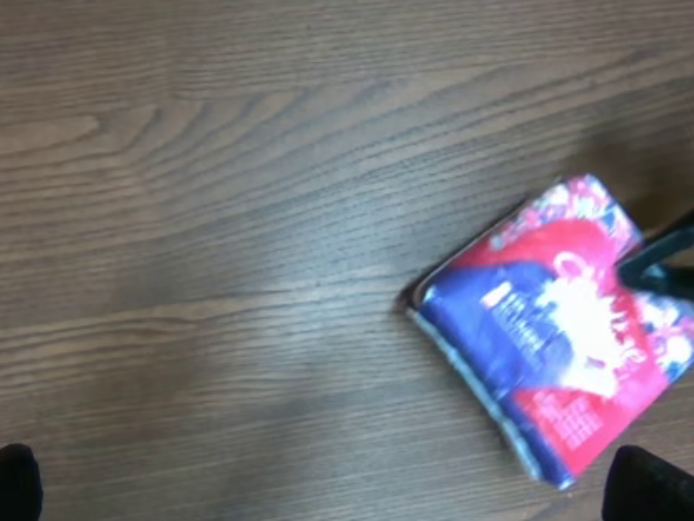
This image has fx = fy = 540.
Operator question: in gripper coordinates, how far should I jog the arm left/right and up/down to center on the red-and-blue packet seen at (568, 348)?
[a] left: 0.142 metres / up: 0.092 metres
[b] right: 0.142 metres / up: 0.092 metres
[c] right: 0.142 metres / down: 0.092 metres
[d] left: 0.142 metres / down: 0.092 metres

c

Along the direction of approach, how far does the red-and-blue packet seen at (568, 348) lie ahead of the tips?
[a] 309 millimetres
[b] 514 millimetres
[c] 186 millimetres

c

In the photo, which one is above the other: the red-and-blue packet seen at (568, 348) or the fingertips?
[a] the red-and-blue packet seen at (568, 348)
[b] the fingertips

a

